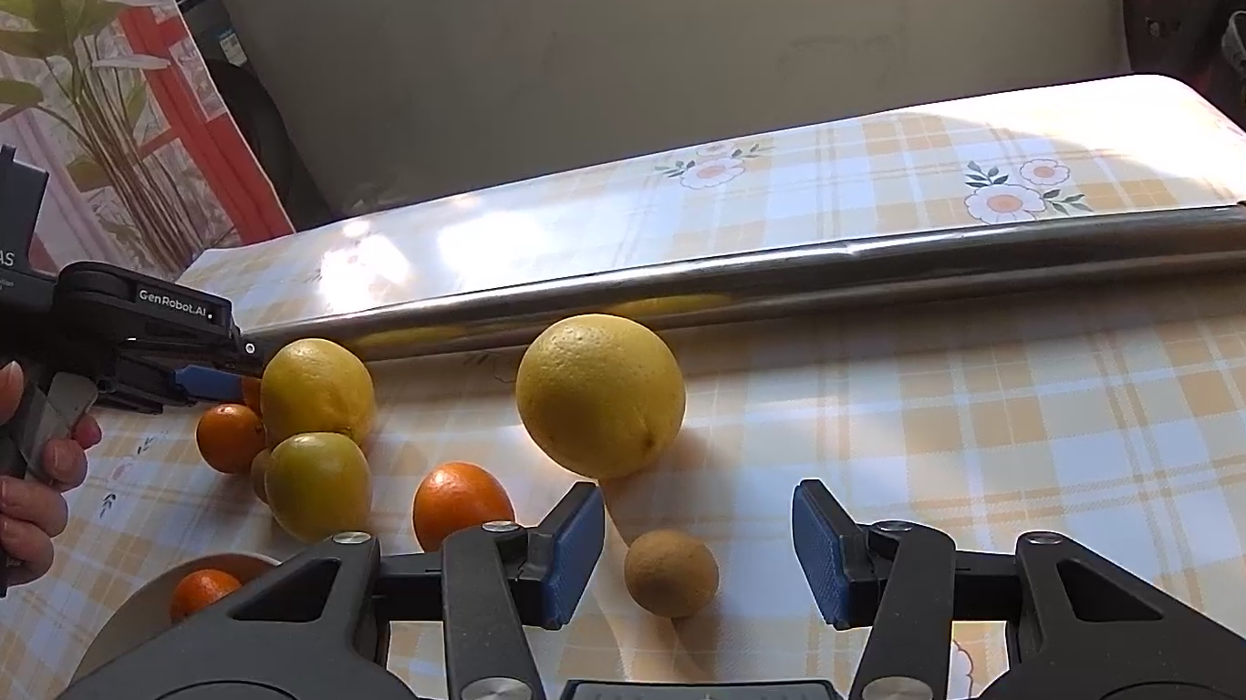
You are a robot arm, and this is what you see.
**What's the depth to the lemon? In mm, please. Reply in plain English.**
The lemon lies at roughly 260 mm from the camera.

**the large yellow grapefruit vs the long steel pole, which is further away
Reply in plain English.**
From the camera's viewpoint, the farther of the large yellow grapefruit and the long steel pole is the long steel pole.

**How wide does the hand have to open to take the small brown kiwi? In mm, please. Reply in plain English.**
The physical width of the small brown kiwi comes out to 28 mm.

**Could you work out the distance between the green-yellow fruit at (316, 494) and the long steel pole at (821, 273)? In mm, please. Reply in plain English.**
As the crow flies, the green-yellow fruit to the long steel pole is 214 mm.

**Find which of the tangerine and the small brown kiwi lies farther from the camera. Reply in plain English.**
Of the tangerine and the small brown kiwi, the more remote from the camera is the tangerine.

